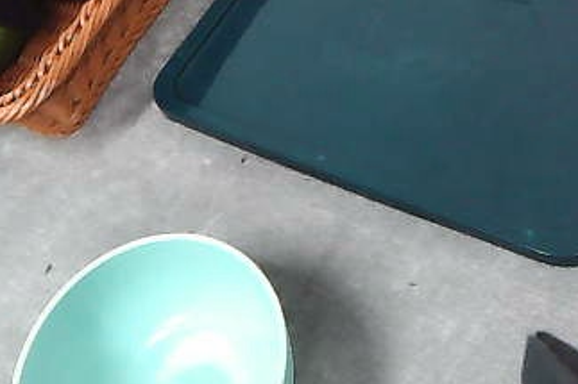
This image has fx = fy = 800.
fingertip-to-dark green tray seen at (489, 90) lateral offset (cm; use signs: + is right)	12.7
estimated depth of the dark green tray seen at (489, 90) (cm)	39.3
